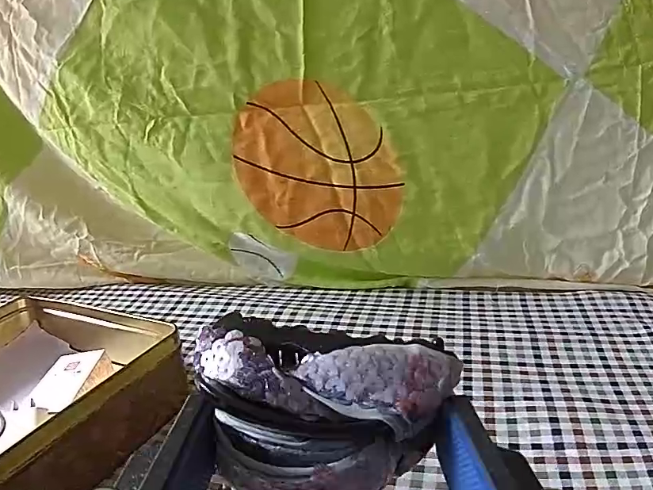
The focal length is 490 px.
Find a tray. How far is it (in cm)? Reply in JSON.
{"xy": [98, 407], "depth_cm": 23.5}
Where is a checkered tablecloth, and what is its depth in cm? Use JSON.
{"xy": [637, 407], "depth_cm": 26.3}
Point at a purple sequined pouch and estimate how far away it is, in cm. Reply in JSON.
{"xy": [328, 376], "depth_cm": 11.1}
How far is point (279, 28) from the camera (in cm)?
38.4
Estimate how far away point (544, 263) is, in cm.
43.4
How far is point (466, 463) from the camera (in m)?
0.091
